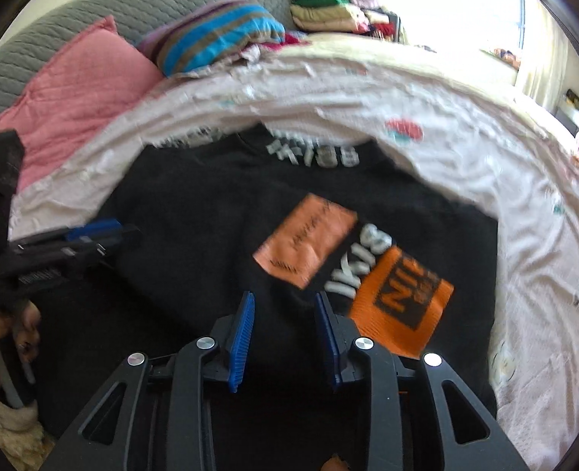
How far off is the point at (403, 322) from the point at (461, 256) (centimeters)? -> 8.0cm
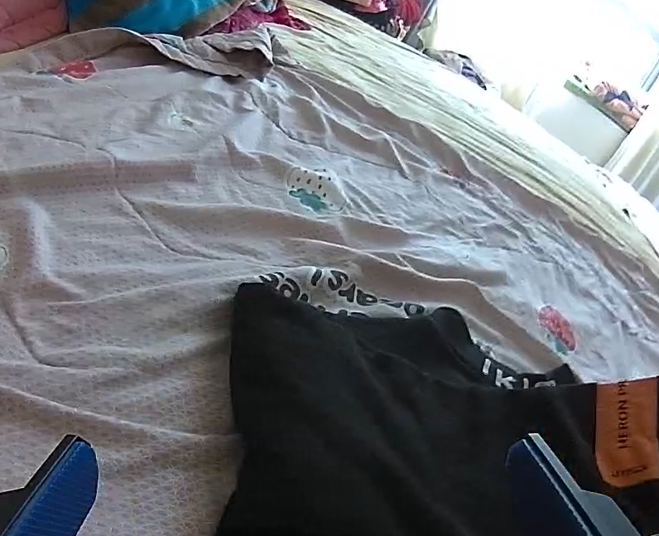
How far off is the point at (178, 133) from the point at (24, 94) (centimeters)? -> 14.8cm
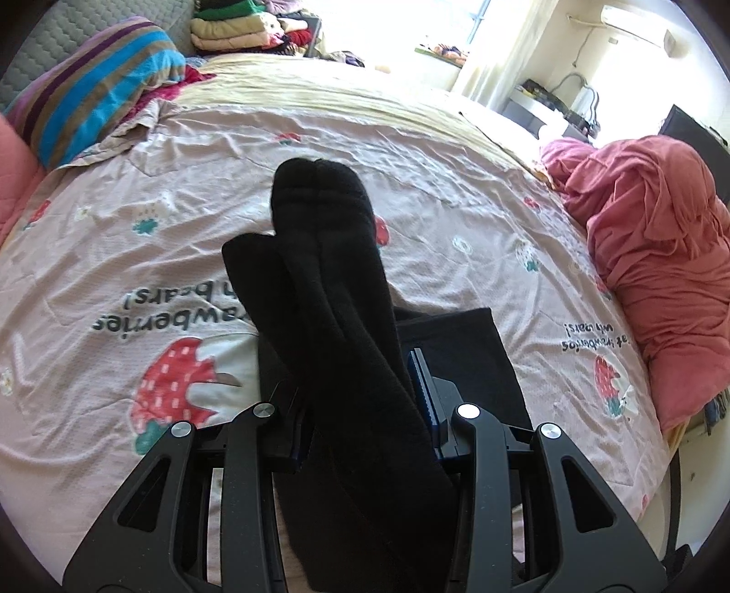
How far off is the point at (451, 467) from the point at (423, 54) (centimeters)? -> 292.2cm
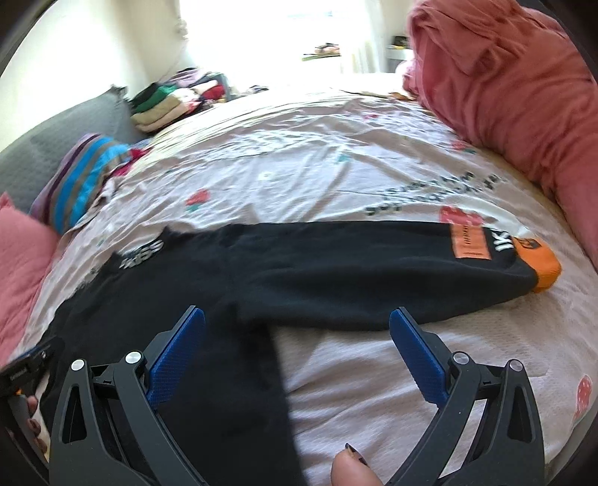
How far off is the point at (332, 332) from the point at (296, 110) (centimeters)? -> 67.6cm
